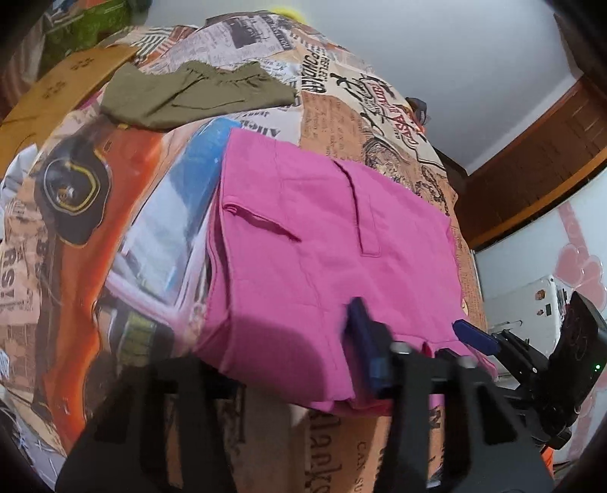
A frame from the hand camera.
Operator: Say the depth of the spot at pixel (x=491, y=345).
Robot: I'd estimate 15.0 centimetres.
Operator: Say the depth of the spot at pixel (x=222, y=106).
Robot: I'd estimate 28.6 centimetres.
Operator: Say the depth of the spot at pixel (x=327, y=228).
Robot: I'd estimate 15.0 centimetres.
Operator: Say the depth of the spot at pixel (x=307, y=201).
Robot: I'd estimate 15.5 centimetres.
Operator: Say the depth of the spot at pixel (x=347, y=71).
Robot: I'd estimate 51.1 centimetres.
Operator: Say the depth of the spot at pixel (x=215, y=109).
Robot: I'd estimate 28.1 centimetres.
